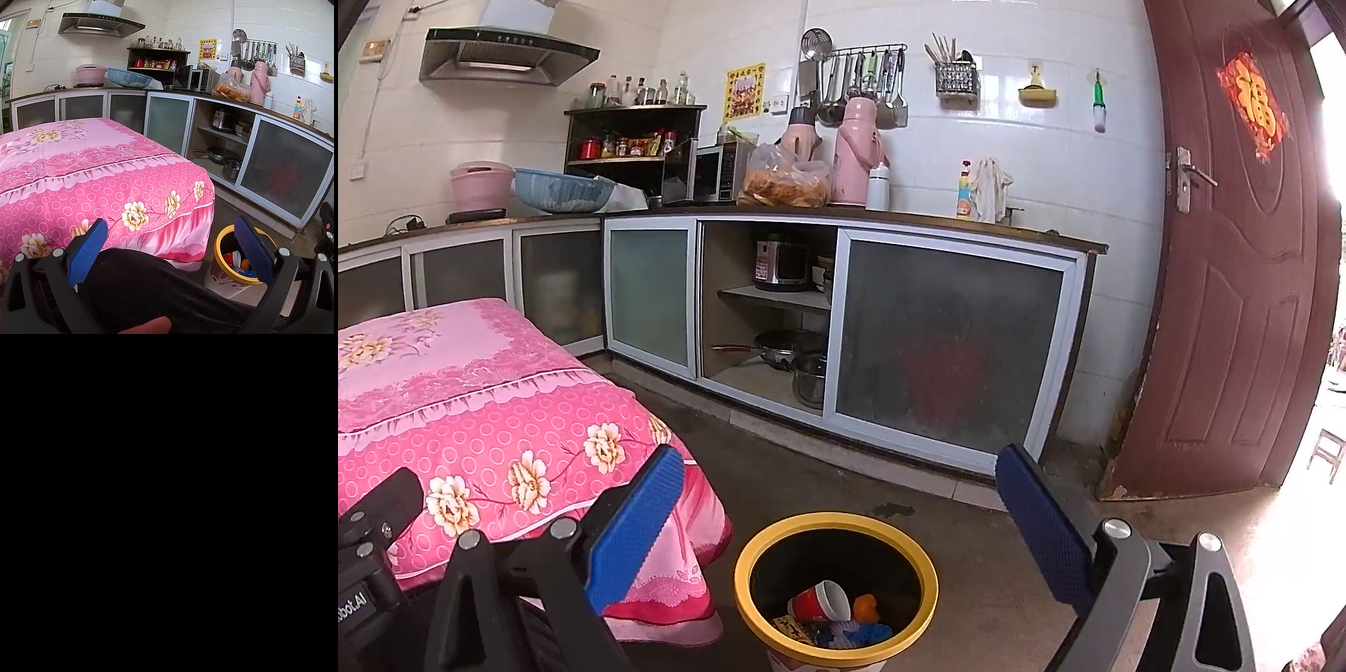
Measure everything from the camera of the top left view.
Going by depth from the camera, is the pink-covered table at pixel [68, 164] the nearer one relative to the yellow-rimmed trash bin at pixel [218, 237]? yes
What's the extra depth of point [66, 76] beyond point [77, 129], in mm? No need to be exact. 740 millimetres
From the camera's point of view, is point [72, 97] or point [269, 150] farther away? point [72, 97]
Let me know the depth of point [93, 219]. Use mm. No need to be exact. 197 millimetres
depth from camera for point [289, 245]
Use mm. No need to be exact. 739 millimetres
